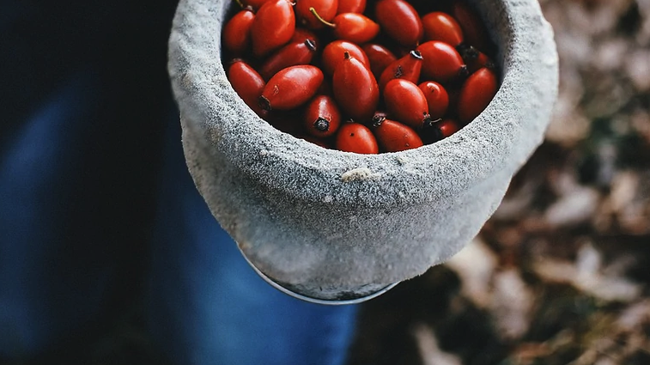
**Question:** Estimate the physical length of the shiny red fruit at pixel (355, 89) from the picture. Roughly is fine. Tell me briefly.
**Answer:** 2 cm.

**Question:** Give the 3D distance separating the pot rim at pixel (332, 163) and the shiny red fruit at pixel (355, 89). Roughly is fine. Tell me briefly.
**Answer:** About 3 cm apart.

